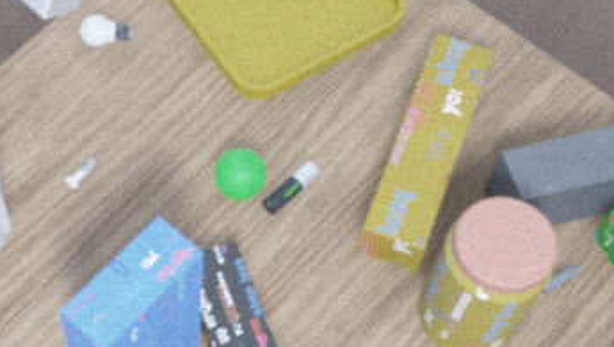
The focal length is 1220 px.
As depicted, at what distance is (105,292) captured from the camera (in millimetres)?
701

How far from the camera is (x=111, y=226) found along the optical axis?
918mm

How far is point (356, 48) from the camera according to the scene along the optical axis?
1013 millimetres

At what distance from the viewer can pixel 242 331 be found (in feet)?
2.785

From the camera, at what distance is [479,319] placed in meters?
0.828

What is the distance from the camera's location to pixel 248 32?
3.327ft

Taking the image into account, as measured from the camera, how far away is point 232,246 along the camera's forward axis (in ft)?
2.889
